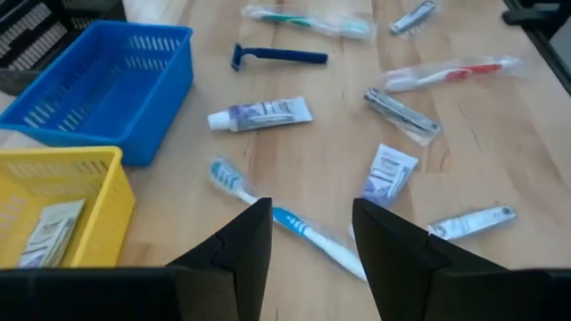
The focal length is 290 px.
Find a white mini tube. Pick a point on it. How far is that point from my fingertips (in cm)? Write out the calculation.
Where the fingertips would meet: at (314, 213), depth ≈ 11.0 cm
White mini tube: at (268, 114), depth ≈ 28.2 cm
Forward = object depth - fingertip depth = 28.2 - 11.0 = 17.2 cm
Right of the fingertips ≈ -2.8 cm
Down from the fingertips ≈ -6.6 cm
Straight-line distance = √(forward² + right² + down²) = √(17.2² + (-2.8)² + (-6.6)²) = 18.6 cm
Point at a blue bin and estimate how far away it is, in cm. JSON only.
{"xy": [103, 98], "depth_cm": 31.2}
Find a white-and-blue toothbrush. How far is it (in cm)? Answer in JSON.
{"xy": [227, 177], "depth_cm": 24.0}
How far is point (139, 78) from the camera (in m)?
0.331
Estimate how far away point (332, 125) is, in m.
0.294
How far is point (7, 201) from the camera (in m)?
0.224
